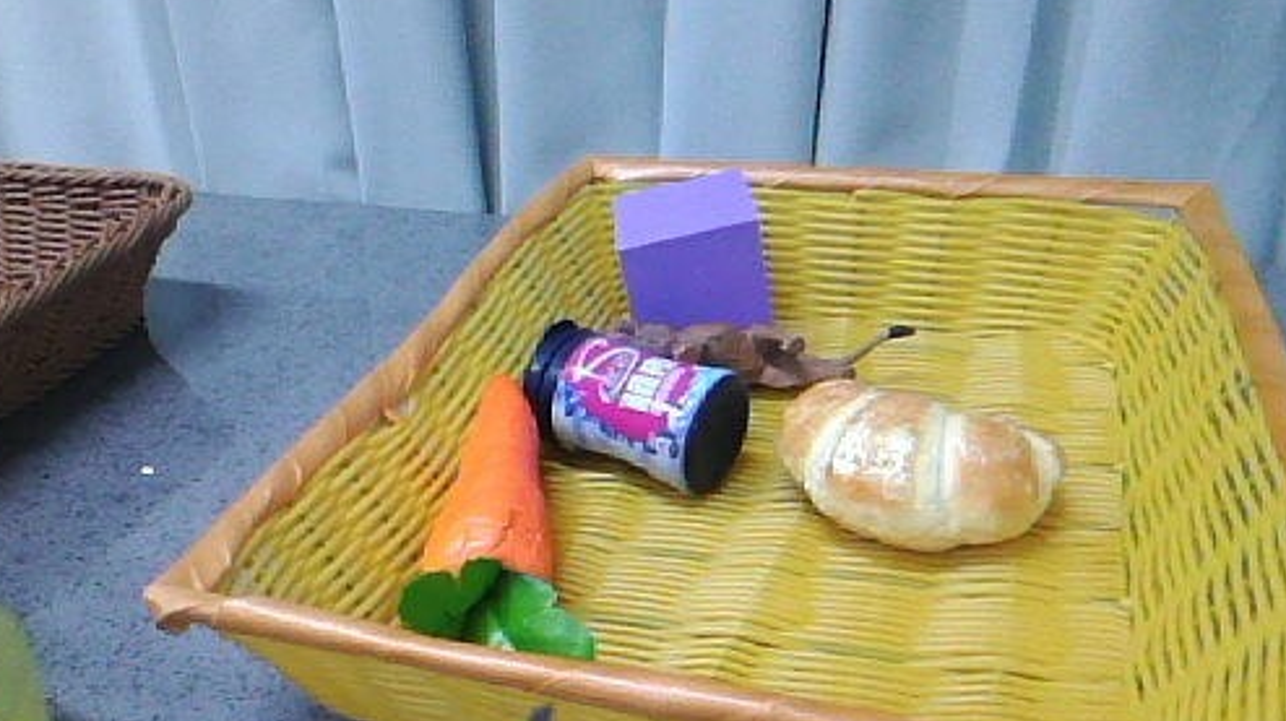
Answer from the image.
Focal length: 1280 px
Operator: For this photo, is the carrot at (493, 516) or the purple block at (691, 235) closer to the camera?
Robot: the carrot
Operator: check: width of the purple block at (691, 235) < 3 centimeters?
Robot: no
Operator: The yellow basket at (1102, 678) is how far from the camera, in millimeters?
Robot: 385 millimeters
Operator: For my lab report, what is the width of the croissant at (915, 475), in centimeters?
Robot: 5.1 centimeters
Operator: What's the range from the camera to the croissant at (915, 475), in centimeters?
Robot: 42.3 centimeters
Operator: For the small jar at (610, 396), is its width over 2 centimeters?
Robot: yes
